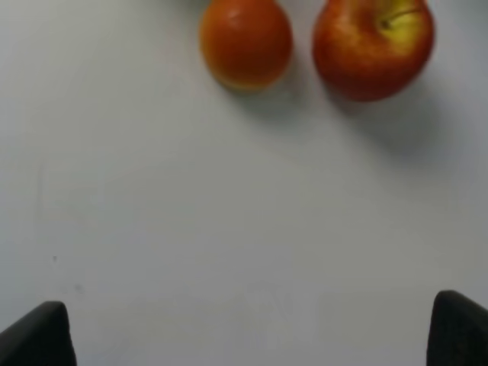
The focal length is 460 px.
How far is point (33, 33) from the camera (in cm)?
32.4
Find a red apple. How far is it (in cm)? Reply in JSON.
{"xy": [373, 45], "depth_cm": 29.3}
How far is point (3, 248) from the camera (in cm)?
32.7
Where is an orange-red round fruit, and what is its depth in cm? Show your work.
Pixel: (245, 40)
Opposite edges: (200, 45), (293, 45)
Apparent size = 293 − 200 = 93 px
True size ≈ 6.1 cm
Depth = focal length × true size ÷ apparent size = 460 × 6.1 ÷ 93 = 30.2 cm
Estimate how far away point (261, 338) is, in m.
0.35
